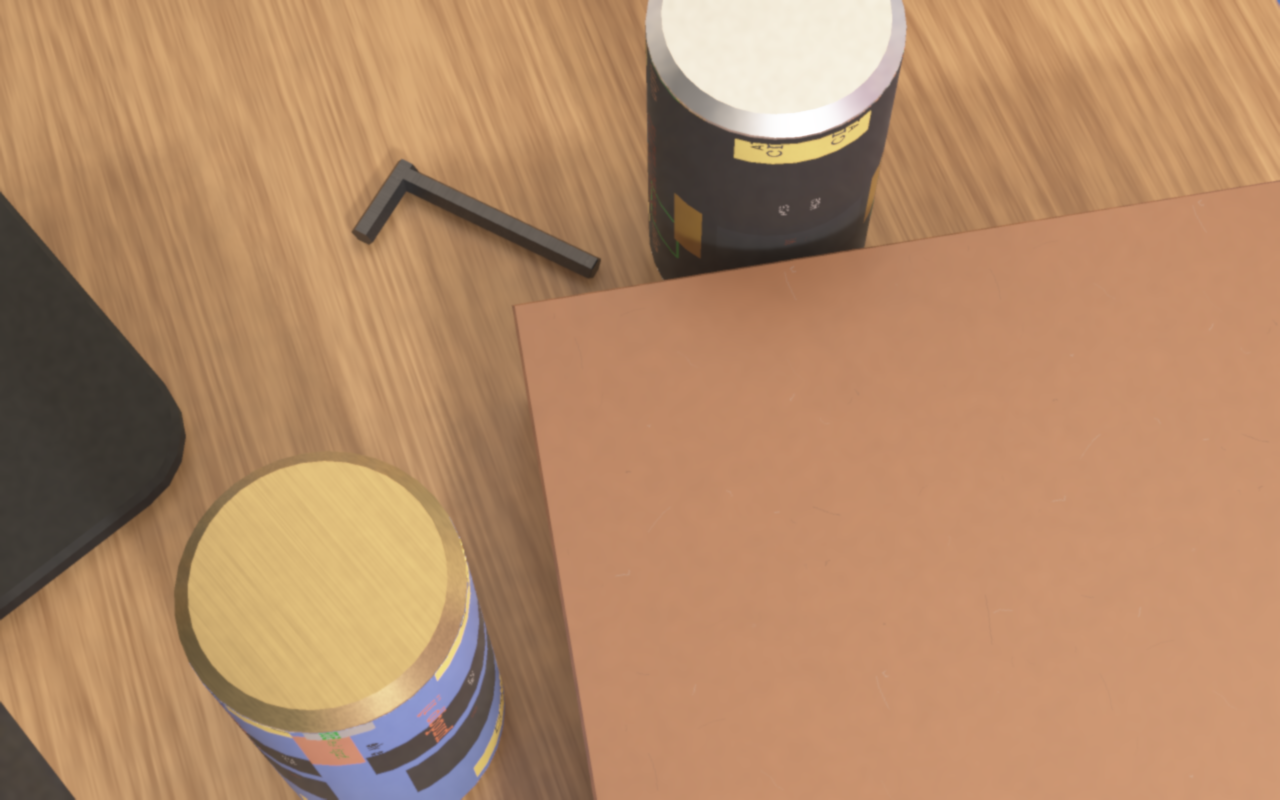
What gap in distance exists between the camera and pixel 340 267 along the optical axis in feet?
1.999

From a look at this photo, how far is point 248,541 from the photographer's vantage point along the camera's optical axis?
1.465 feet

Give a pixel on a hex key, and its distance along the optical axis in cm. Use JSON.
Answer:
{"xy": [470, 212], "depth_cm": 60.9}

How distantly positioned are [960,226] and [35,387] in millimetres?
283

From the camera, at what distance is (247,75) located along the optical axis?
63.6 centimetres

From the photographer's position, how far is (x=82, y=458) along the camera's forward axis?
575 mm

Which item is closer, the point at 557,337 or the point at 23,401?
the point at 557,337

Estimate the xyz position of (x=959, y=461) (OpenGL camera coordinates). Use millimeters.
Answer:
(83, -16, -514)

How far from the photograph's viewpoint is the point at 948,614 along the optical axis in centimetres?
49.9

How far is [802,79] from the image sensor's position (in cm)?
49.2

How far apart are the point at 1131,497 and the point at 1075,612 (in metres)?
0.035

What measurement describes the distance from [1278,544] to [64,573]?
1.101ft

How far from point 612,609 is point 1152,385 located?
15.4 cm

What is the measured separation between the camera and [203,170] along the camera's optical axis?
62.3 centimetres

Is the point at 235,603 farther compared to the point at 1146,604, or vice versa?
the point at 1146,604

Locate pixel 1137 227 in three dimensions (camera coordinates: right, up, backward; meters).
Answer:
(0.135, 0.047, -0.540)

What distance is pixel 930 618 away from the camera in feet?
1.635

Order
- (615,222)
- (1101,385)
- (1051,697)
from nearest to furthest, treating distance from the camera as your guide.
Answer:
(1051,697) < (1101,385) < (615,222)
